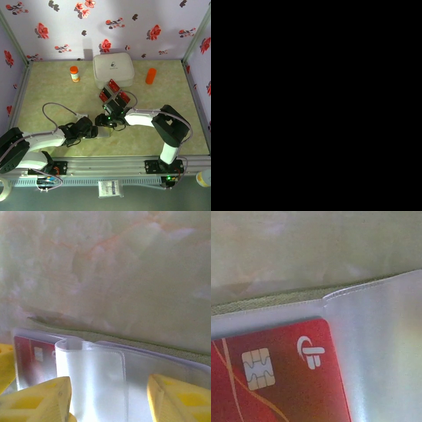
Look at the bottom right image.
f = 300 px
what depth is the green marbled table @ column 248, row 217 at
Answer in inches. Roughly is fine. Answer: The green marbled table @ column 248, row 217 sits about 4 in away.
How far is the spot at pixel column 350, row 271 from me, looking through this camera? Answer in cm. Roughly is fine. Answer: Looks like 12 cm.
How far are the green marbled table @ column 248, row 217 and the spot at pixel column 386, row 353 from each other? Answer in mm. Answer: My estimate is 69 mm.
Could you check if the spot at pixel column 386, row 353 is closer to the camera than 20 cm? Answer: yes
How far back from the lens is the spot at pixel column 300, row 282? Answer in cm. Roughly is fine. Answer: The camera is 11 cm from the spot at pixel column 300, row 282.
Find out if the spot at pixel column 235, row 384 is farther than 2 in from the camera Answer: yes
